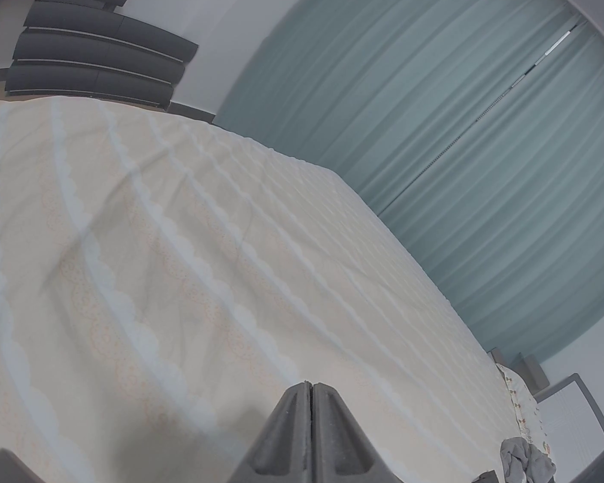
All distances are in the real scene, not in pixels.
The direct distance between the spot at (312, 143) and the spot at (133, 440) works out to 164 centimeters.
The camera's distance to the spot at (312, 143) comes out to 150 centimeters.
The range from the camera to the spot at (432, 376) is 32 centimeters.
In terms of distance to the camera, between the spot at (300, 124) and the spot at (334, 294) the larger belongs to the spot at (300, 124).
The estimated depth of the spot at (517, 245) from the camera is 98 centimeters.
